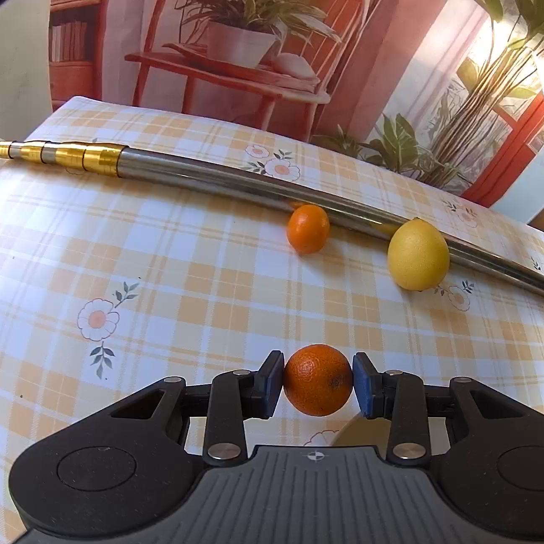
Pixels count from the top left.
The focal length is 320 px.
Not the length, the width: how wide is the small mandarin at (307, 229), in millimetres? approx. 35 millimetres
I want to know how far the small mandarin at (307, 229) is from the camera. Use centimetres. approx. 24.2 centimetres
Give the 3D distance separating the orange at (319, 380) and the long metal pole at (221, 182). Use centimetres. approx. 19.2 centimetres
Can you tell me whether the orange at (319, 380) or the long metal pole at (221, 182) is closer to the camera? the orange
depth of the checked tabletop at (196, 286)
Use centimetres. approx. 21.2 centimetres
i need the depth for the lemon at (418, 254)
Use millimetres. approx. 247 millimetres
